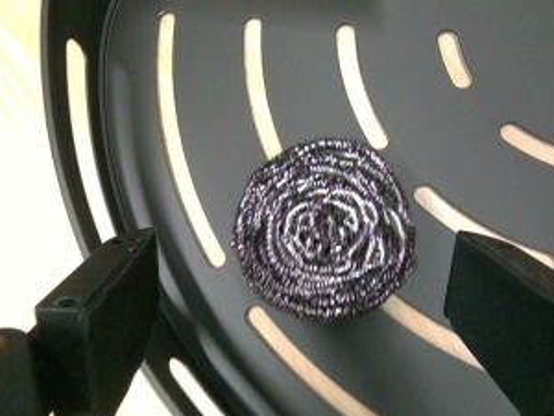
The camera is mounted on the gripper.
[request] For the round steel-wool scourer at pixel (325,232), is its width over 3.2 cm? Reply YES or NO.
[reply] YES
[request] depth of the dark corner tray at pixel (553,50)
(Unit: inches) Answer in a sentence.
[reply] The dark corner tray at pixel (553,50) sits 6.0 in from the camera.
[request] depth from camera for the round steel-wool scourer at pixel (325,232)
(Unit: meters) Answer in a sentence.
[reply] The distance from the camera to the round steel-wool scourer at pixel (325,232) is 0.118 m.
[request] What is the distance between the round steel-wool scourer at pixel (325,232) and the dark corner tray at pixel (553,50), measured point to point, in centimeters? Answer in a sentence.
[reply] The real-world distance between the round steel-wool scourer at pixel (325,232) and the dark corner tray at pixel (553,50) is approximately 12.0 cm.
